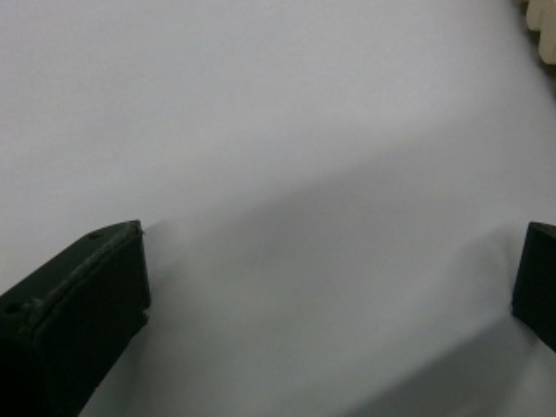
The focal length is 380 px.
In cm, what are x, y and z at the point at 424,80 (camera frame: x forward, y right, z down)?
(13.1, 5.2, -4.5)

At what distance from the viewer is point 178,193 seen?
0.103 m

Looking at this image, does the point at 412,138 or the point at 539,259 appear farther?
the point at 412,138

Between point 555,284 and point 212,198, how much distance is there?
82 millimetres

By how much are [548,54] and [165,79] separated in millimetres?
129

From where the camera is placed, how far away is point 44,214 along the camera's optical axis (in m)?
0.103

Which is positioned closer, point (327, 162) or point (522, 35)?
point (327, 162)

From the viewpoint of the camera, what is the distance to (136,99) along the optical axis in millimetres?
135

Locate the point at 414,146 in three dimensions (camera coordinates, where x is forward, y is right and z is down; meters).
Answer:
(0.106, 0.039, -0.018)

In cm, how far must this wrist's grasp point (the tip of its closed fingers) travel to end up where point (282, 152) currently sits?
3.1

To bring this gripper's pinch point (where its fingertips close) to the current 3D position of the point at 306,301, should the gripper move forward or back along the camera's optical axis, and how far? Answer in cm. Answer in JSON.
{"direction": "back", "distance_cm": 2.2}

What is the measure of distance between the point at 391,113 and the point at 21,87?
0.405 feet

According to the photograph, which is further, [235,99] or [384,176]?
[235,99]

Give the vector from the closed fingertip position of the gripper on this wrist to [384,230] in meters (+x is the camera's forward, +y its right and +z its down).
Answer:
(-0.017, 0.012, -0.002)

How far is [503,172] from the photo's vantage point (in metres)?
0.101

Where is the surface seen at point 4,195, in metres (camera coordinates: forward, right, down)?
(0.106, -0.074, -0.004)

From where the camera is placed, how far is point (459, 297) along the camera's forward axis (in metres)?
0.088

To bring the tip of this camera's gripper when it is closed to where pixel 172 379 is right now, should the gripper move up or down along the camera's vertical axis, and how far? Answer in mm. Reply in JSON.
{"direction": "down", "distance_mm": 31}

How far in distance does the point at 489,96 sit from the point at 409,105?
2.9 cm

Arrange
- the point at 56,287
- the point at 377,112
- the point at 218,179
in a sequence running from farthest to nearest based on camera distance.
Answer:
1. the point at 377,112
2. the point at 218,179
3. the point at 56,287

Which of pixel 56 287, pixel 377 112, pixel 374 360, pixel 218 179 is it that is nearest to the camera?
pixel 56 287

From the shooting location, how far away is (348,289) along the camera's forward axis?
0.298 feet

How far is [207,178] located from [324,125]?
0.149 ft

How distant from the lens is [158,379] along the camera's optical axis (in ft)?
0.282

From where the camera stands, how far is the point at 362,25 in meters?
0.143

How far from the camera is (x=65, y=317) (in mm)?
62

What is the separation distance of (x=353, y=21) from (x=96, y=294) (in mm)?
131
